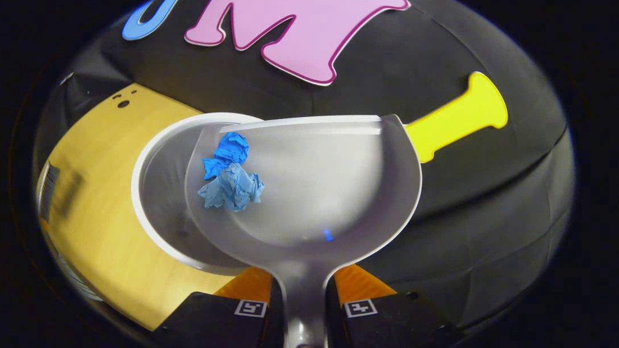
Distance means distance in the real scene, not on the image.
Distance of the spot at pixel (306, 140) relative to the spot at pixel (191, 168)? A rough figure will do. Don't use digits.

One hundred five millimetres

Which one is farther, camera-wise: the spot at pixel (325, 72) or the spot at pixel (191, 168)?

The spot at pixel (325, 72)

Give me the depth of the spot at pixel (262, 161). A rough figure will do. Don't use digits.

One hundred fifty-six millimetres

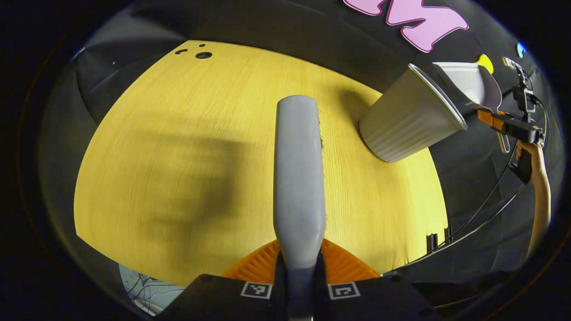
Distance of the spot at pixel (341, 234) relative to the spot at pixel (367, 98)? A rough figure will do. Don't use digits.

Five hundred forty-eight millimetres

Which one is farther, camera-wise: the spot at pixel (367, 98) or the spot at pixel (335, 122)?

The spot at pixel (367, 98)

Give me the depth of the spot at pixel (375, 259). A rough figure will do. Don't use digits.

Two hundred ninety-five millimetres

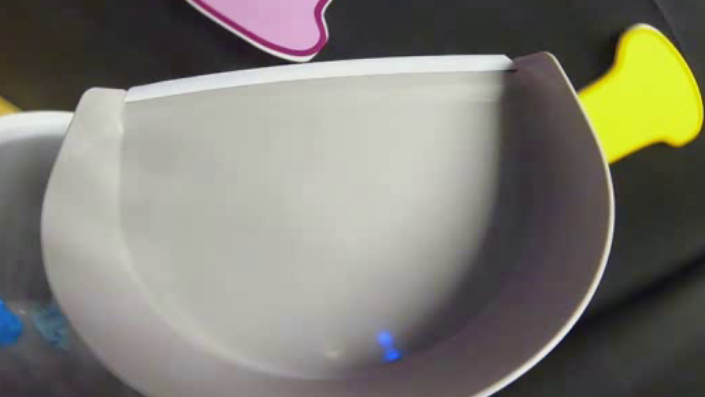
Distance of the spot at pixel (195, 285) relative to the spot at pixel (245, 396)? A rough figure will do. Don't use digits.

Forty-nine millimetres

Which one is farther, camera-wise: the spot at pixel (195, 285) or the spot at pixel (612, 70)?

The spot at pixel (612, 70)

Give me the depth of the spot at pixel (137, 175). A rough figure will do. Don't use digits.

One hundred fifty-two millimetres

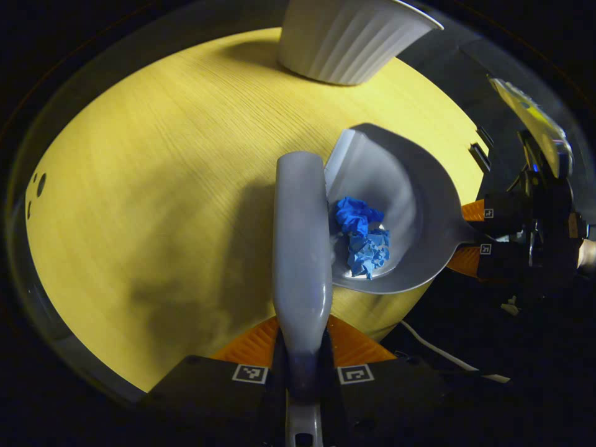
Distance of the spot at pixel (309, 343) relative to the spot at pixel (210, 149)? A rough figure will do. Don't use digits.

Two hundred six millimetres

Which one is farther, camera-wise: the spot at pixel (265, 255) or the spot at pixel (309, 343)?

The spot at pixel (265, 255)

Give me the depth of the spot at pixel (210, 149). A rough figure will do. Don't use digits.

One hundred seventy-seven millimetres

